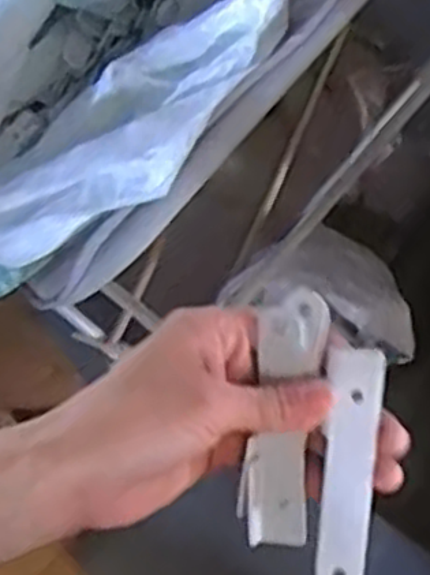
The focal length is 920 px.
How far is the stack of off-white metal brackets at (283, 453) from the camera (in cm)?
38.5
